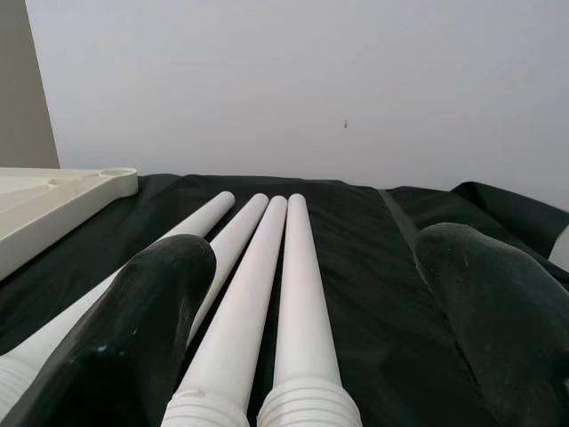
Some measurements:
Let me check the distance from pixel (28, 205) to pixel (332, 284). Give it in centimeters. Use a full sentence.
=> Pixel (28, 205) and pixel (332, 284) sit about 37.6 centimeters from each other.
Let me check the distance from pixel (72, 241) to pixel (234, 292). Give it in centimeters. Use a full sentence.
=> Pixel (72, 241) and pixel (234, 292) sit about 25.2 centimeters from each other.
Let me check the distance from pixel (138, 268) to pixel (157, 35). Give it in centimeters. Use a full sentence.
=> Pixel (138, 268) and pixel (157, 35) sit about 63.3 centimeters from each other.
camera distance: pixel (138, 268) less than pixel (332, 284)? Reply YES or NO.
=> YES
From the camera, how far is pixel (72, 241), in centimeters? Use a full sentence.
=> The camera sees pixel (72, 241) at a depth of 40.8 centimeters.
Could you figure out which of pixel (234, 292) and pixel (28, 205) is farther away? Use a full sentence.
=> Between pixel (28, 205) and pixel (234, 292), the one that lies farther from the camera is pixel (28, 205).
